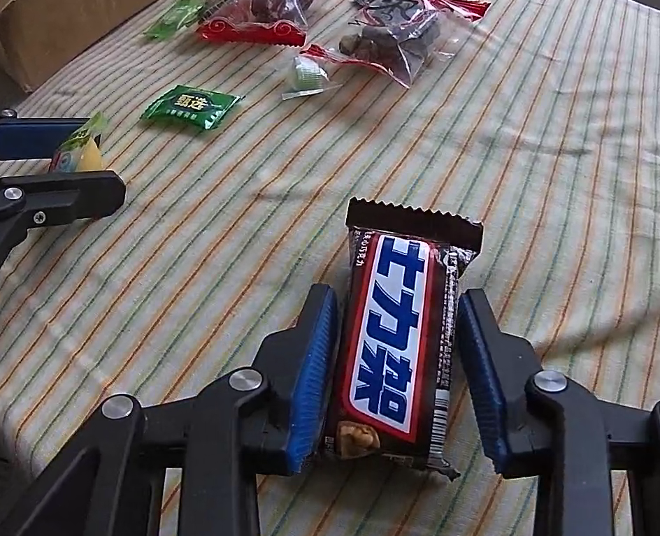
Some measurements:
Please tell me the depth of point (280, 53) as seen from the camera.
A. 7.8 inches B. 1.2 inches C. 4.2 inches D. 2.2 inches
A
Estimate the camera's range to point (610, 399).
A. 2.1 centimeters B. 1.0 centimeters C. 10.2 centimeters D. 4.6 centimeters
C
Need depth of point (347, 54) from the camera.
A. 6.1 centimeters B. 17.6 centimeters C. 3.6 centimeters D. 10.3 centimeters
B
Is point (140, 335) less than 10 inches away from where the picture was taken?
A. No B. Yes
B
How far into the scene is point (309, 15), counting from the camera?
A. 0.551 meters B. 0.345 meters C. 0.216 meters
C
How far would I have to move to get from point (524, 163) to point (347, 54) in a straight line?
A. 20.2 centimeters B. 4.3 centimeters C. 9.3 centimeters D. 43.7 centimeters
C
